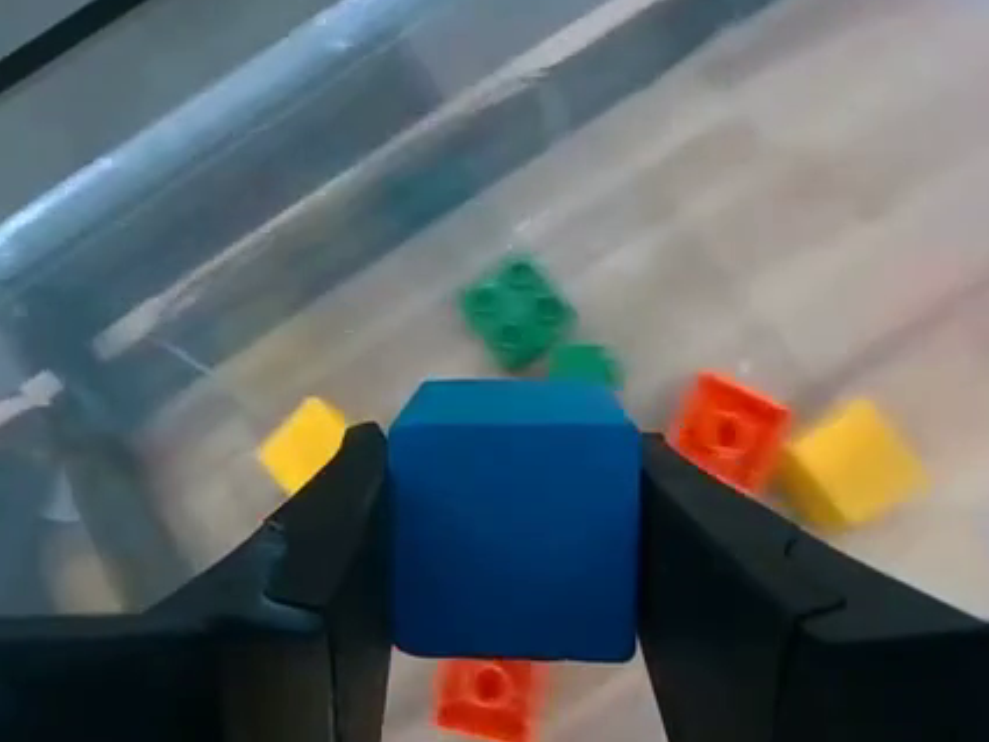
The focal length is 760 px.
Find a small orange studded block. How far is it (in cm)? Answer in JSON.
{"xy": [734, 422], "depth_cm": 24.3}
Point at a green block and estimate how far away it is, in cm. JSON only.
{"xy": [517, 312], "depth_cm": 27.7}
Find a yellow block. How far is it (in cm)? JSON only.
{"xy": [306, 440], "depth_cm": 26.2}
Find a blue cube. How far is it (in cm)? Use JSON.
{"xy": [513, 461], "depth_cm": 8.9}
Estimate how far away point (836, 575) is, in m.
0.065
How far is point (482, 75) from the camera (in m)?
0.314
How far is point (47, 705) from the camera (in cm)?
3.6
